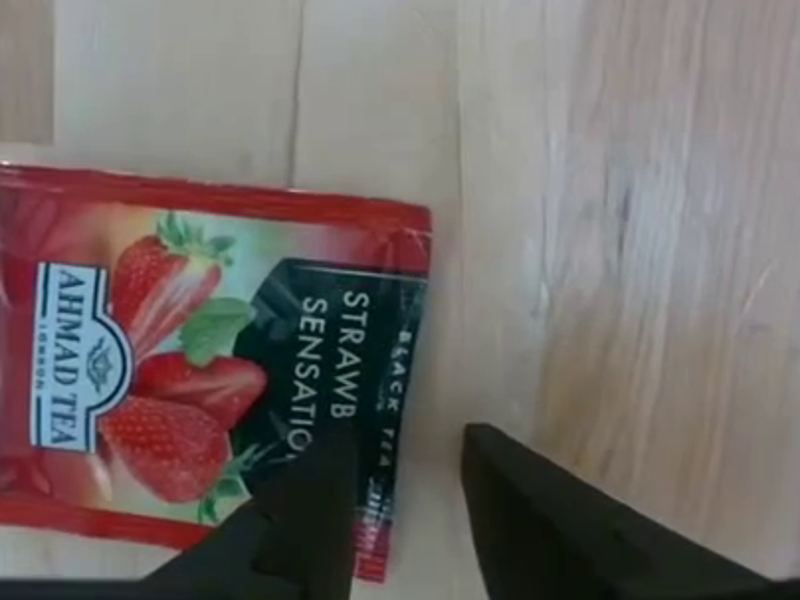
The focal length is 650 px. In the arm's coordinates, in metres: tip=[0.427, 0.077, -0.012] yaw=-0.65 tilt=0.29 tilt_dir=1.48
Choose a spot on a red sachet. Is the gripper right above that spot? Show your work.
Red sachet: pixel (200, 395)
Where the gripper would land: (414, 444)
Gap right in the image ≈ -0.034 m
Gap up in the image ≈ 0.009 m
Image right, in the arm's axes = (cos(yaw), sin(yaw)) = (cos(-0.65), sin(-0.65)) = (0.796, -0.605)
Image up, in the arm's axes = (-sin(yaw), cos(yaw)) = (0.605, 0.796)
Move = gap right × image right + gap up × image up = -0.034 × (0.796, -0.605) + 0.009 × (0.605, 0.796) = (-0.022, 0.028) m
Goal = tip + move = (0.427, 0.077) + (-0.022, 0.028) = (0.405, 0.105) m
Distance to move = √((-0.022)² + 0.028²) = 0.036 m
Lined up (within 0.02 m)? 0.036 ≥ 0.02, so no
